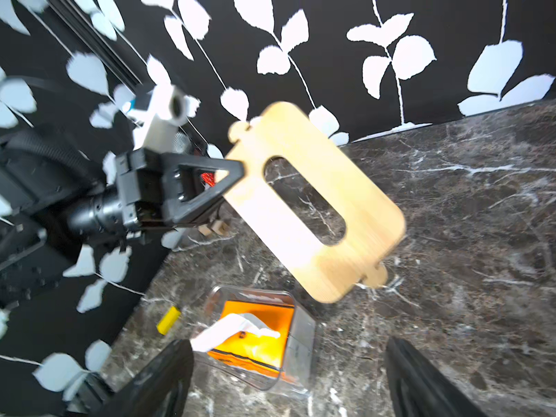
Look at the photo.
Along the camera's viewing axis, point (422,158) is 486 millimeters out.
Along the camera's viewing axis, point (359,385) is 318 millimeters out.
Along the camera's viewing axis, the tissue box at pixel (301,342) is 349 millimeters out.
